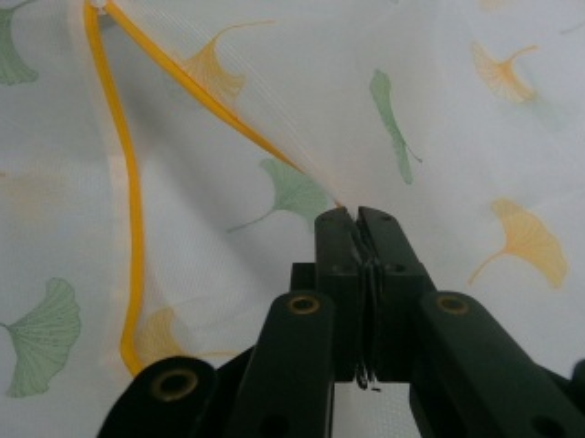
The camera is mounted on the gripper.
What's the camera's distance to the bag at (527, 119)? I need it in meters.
0.244 meters.

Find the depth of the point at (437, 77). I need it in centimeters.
25.7 centimeters.

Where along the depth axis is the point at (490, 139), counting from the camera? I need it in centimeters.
23.9 centimeters.

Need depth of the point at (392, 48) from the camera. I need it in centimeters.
26.7 centimeters.

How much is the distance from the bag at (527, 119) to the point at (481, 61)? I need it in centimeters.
5.3 centimeters.

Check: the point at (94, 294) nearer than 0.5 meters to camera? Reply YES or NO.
YES.

